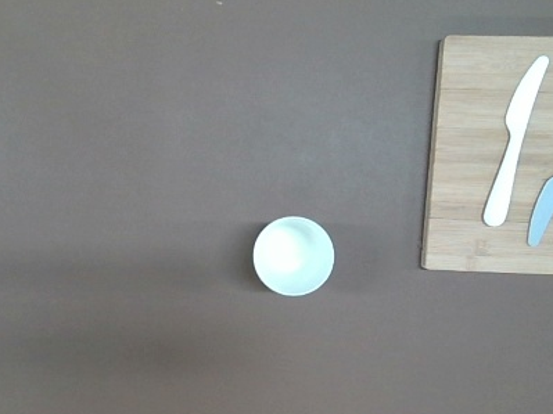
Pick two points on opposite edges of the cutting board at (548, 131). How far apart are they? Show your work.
True size ~ 23.9 cm
Opposite edges: (546, 272), (550, 37)
Size in pixels = sqrt((550 - 546)**2 + (272 - 37)**2) = 235 px
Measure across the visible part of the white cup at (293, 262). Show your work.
True size ~ 8.0 cm
Opposite edges: (293, 216), (293, 295)
Size in pixels = 295 - 216 = 79 px
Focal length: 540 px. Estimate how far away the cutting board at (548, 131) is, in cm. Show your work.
Distance from the camera = focal length * true size / size in pixels = 540 * 23.9 / 235 = 54.9 cm
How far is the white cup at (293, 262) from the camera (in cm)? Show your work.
Distance from the camera = focal length * true size / size in pixels = 540 * 8.0 / 79 = 54.7 cm
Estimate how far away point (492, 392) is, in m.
0.606
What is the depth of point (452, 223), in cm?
56.5
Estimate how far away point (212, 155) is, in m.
0.580
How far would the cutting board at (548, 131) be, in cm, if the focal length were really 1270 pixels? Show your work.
Distance from the camera = focal length * true size / size in pixels = 1270 * 23.9 / 235 = 129.2 cm
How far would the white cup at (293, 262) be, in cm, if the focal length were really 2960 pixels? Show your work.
Distance from the camera = focal length * true size / size in pixels = 2960 * 8.0 / 79 = 299.7 cm
